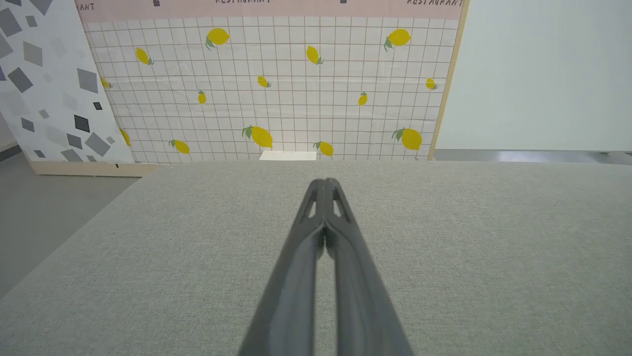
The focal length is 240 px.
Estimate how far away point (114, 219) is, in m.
0.33
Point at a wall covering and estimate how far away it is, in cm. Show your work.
Pixel: (240, 77)
Endpoints: (102, 82), (445, 82)
Apparent span = 445 − 102 = 343 px
Physical span ≈ 125.9 cm
Distance from the camera = focal length × physical span ÷ apparent span = 240 × 125.9 ÷ 343 = 88.1 cm
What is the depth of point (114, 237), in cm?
29.5
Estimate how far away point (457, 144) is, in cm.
112.9
